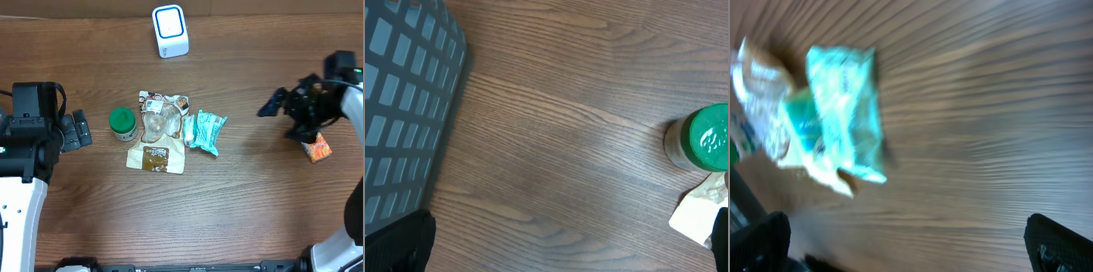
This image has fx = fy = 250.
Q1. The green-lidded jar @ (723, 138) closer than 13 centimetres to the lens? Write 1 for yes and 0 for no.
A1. 0

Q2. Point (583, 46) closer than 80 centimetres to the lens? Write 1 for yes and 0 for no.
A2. 1

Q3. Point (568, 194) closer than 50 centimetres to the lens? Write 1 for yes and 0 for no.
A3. 1

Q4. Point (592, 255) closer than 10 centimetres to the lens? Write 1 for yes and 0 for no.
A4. 0

